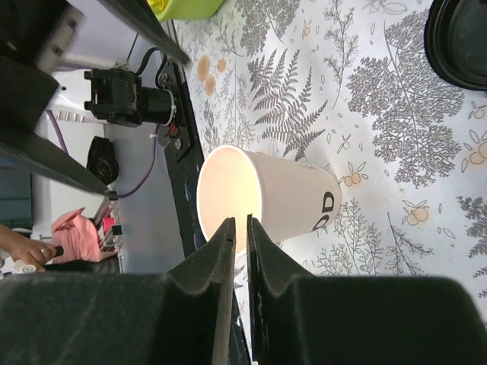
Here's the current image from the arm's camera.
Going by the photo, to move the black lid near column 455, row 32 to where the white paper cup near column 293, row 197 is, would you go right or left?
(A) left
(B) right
A

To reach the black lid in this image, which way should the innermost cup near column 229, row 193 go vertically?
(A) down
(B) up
B

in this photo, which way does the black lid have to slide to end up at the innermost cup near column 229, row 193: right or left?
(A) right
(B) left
B

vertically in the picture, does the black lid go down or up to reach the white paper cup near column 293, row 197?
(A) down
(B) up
A

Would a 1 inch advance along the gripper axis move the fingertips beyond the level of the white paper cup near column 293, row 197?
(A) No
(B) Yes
A

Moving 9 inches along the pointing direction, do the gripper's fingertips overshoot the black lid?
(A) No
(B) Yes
B

